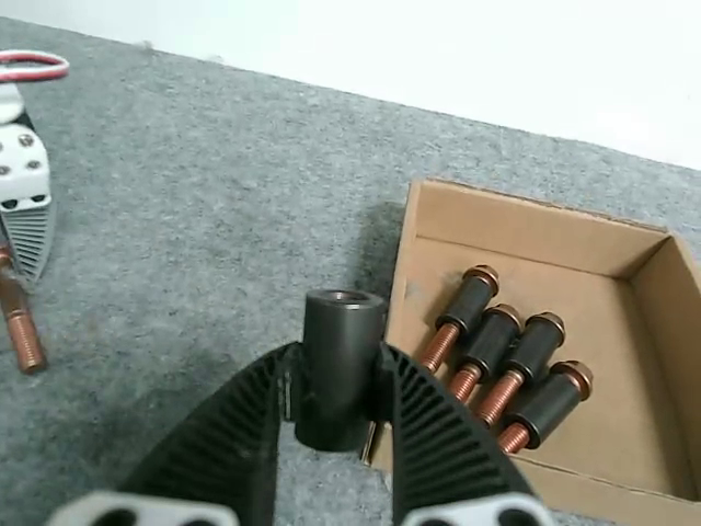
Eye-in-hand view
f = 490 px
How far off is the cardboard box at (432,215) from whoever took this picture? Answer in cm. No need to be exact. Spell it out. thirty centimetres
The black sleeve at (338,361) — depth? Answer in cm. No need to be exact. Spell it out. twelve centimetres
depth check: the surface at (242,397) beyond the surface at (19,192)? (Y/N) N
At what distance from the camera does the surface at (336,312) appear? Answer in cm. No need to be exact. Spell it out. twelve centimetres
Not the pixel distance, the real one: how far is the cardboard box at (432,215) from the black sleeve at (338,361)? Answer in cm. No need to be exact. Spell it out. nineteen centimetres
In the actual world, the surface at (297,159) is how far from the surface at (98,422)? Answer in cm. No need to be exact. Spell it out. twenty-two centimetres
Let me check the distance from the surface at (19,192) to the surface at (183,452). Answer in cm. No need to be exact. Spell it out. eighteen centimetres
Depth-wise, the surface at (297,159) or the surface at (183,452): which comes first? the surface at (183,452)
